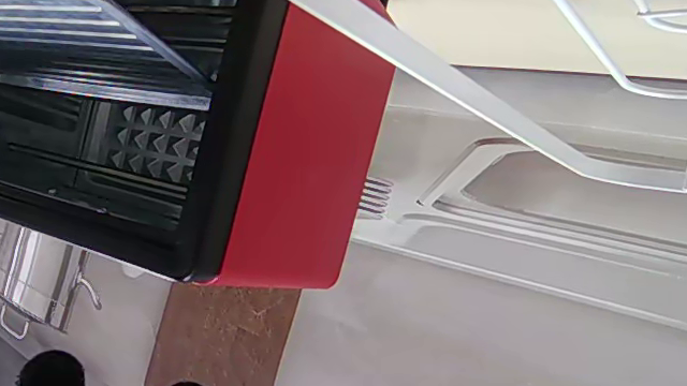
**Question:** Please tell me the depth of point (311, 25) as seen from the camera. Report lengths in inches.
**Answer:** 10.6 in.

**Question:** i need the depth for point (166, 147)
Report lengths in inches.
**Answer:** 17.4 in.

**Question:** Give the depth of point (165, 358) relative to the camera. Report lengths in inches.
**Answer:** 23.5 in.

**Question:** how far apart point (374, 354) and point (166, 147)
Report lengths in inches.
**Answer:** 10.4 in.

**Question:** how far is point (165, 358) from point (311, 25) in real life
Report lengths in inches.
**Answer:** 17.6 in.

**Question:** If you measured straight from point (569, 129) to point (398, 149) with a ruler, what would you get? Report lengths in inches.
**Answer:** 4.9 in.

**Question:** depth from camera for point (374, 354)
Report lengths in inches.
**Answer:** 21.4 in.

